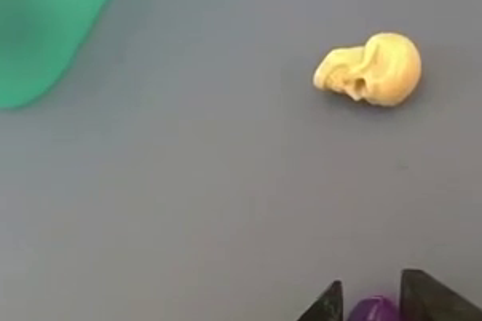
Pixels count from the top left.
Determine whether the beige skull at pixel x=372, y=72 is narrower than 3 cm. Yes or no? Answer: Yes.
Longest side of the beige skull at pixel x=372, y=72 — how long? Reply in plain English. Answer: The object referred to as the beige skull at pixel x=372, y=72 is roughly 2.2 cm long.
